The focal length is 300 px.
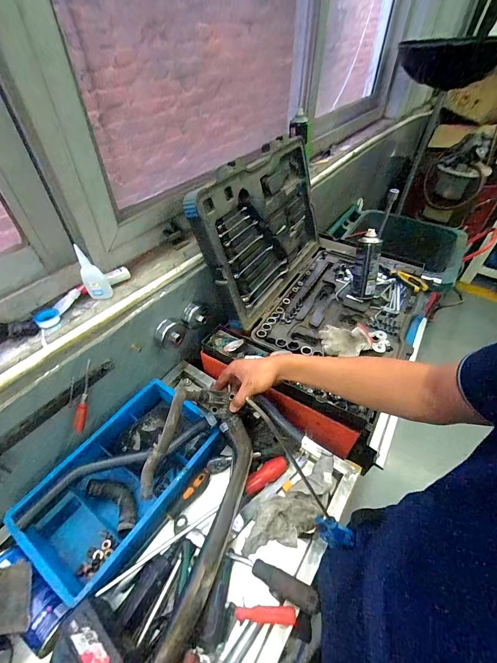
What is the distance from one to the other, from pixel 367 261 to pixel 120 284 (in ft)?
2.08

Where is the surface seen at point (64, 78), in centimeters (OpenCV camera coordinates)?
(-26.4, -36.2, 43.0)

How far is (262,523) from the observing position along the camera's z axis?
0.55 meters

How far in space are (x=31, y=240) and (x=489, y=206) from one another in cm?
260.6

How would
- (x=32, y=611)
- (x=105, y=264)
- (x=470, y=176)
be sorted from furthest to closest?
(x=470, y=176) > (x=105, y=264) > (x=32, y=611)

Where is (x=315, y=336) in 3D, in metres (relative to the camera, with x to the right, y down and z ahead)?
(0.184, 0.014, 0.820)

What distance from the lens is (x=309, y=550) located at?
0.52 m

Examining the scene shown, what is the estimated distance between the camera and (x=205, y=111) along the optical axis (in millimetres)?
1734

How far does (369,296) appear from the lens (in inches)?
34.42

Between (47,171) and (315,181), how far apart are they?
0.90 metres

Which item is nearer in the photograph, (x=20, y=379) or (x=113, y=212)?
(x=20, y=379)

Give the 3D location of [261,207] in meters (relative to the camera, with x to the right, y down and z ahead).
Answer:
(0.035, -0.325, 0.786)

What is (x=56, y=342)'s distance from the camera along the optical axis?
0.51 metres

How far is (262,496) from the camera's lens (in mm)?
606

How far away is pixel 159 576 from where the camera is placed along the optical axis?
0.51m

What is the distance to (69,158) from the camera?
0.49 m

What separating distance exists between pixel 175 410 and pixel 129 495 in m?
0.29

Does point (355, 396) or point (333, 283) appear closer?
point (355, 396)

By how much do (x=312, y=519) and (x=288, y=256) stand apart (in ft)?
2.29

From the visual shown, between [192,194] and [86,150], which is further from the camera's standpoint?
[192,194]

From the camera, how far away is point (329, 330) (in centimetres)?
78.0

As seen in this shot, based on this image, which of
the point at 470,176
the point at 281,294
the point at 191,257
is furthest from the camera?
the point at 470,176

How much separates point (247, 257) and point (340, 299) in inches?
13.10
